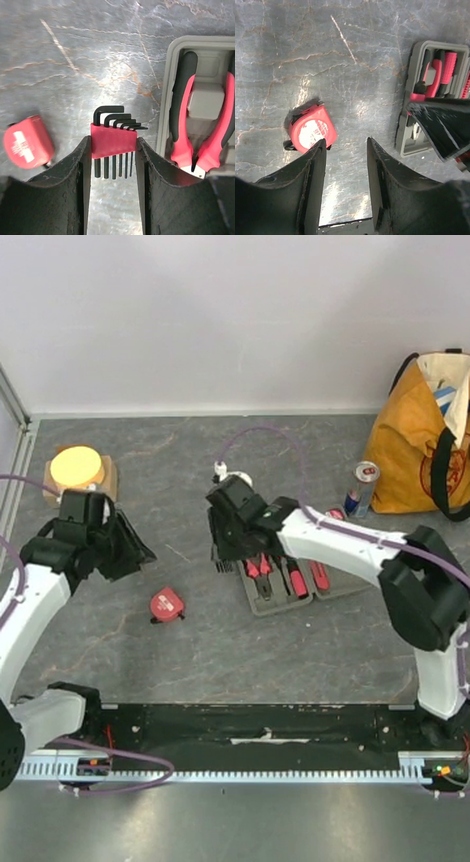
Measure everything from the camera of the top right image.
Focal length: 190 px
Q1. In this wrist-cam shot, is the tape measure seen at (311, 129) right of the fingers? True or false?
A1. false

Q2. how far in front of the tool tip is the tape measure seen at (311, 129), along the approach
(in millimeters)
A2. Approx. 67 mm.

